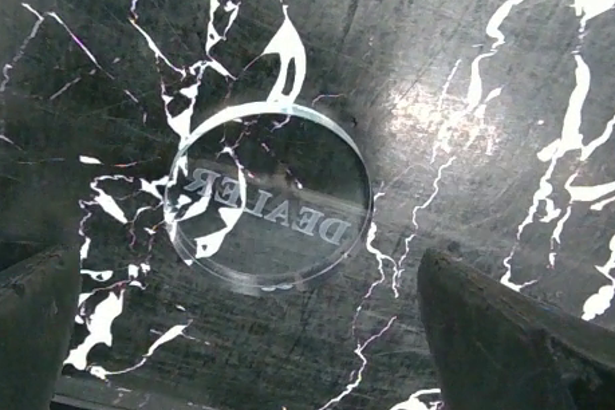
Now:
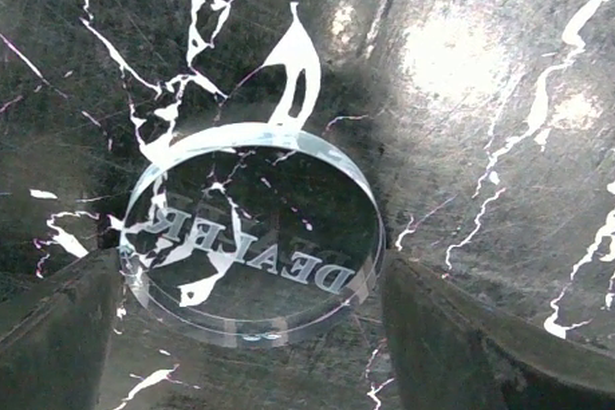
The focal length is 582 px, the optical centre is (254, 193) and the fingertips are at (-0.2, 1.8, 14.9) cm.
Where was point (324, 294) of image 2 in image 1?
[325, 245]
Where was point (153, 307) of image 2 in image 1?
[183, 254]
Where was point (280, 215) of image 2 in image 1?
[283, 174]
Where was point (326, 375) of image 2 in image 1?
[318, 332]
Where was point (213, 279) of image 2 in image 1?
[223, 232]
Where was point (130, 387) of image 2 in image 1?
[150, 343]
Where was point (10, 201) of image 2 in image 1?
[63, 166]
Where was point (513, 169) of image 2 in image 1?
[460, 139]
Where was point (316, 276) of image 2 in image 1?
[320, 229]
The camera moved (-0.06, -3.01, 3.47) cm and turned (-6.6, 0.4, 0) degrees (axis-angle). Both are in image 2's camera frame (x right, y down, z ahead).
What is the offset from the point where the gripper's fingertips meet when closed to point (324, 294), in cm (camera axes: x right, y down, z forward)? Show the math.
Same point in image 1: (325, 245)
Lens distortion: small
Without the rotation = (325, 245) rotated by (6.6, -0.4, 0) degrees = (321, 178)
Shift in y = 178 - 294 = -116 px
Pixels from centre = 178 - 193 = -15 px
Depth = (focal length · move down - pixels from centre · move ahead) / shift = (582 · (-3.01) - (-15) · 3.47) / (-116) = (-1751.82 - (-52.05)) / (-116) = -1699.77 / (-116) = 14.7 cm
Right of the camera = (x - centre x) · depth / focal length = (324 - 254) · 14.7 / 582 = 1.8 cm
Down from the camera = (y - centre y) · depth / focal length = (294 - 193) · 14.7 / 582 = 2.6 cm
Offset = (right, down, depth) - fingertips = (1.8, 2.6, 14.7) - (-0.2, 1.8, 14.9) = (2.0, 0.8, -0.2) cm
Is that point where the fingertips would close? maybe
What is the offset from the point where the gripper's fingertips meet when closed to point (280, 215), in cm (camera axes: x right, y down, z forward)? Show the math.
Same point in image 1: (283, 174)
Lens distortion: small
Without the rotation = (283, 174) rotated by (6.6, -0.4, 0) degrees = (279, 106)
Shift in y = 106 - 215 = -109 px
Pixels from centre = 106 - 193 = -87 px
Depth = (focal length · move down - pixels from centre · move ahead) / shift = (582 · (-3.01) - (-87) · 3.47) / (-109) = (-1751.82 - (-301.89)) / (-109) = -1449.93 / (-109) = 13.3 cm
Right of the camera = (x - centre x) · depth / focal length = (280 - 254) · 13.3 / 582 = 0.6 cm
Down from the camera = (y - centre y) · depth / focal length = (215 - 193) · 13.3 / 582 = 0.5 cm
Offset = (right, down, depth) - fingertips = (0.6, 0.5, 13.3) - (-0.2, 1.8, 14.9) = (0.8, -1.3, -1.6) cm
Is that point where the fingertips would close? no
